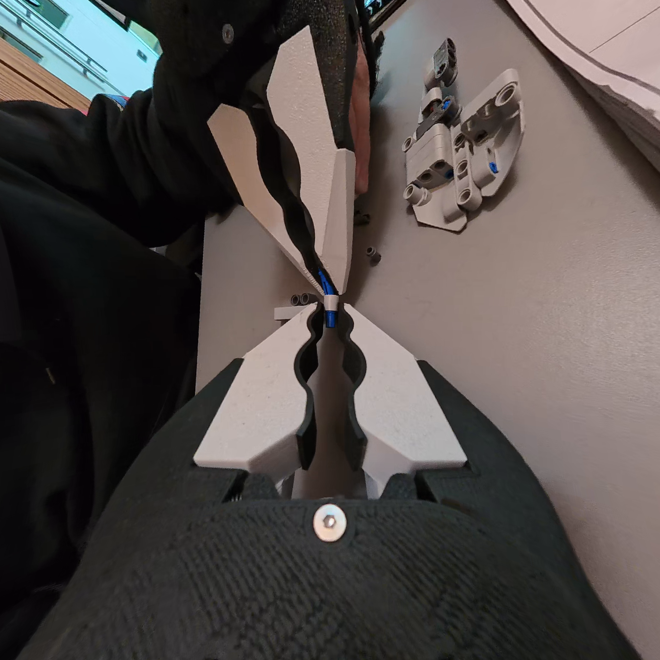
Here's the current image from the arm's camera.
Of the spot at pixel (92, 403) and the spot at pixel (412, 315), the one in front from the camera's view is the spot at pixel (412, 315).
The direct distance between the grey built panel at (464, 153) and the spot at pixel (125, 371) works out to twenty-eight centimetres.
The z-distance from the camera to the grey built panel at (464, 153) is thirteen centimetres.
From the viewpoint of this photo, the spot at pixel (125, 371) is twenty-three centimetres away.
